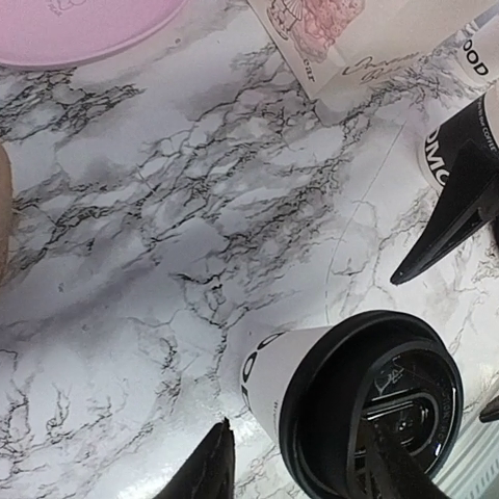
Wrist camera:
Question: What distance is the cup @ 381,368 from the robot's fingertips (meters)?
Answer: About 0.039 m straight-line.

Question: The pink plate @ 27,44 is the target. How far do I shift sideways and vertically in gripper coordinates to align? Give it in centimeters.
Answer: You'd move 19.8 cm to the left and 15.7 cm up.

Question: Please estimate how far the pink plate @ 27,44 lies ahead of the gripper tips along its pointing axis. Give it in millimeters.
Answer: Around 158 mm to go.

